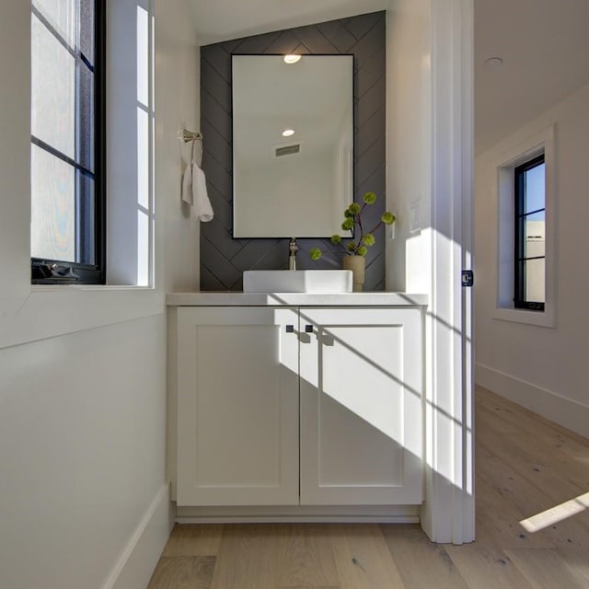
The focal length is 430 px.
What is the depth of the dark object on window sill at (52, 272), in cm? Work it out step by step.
Opposite edges: (31, 274), (78, 275)
Real span ≈ 11.3 cm
Span in pixels = √((78 - 31)² + (275 - 274)²) = 47 px
Distance = focal length × real span / span in pixels = 430 × 11.3 / 47 = 103.4 cm
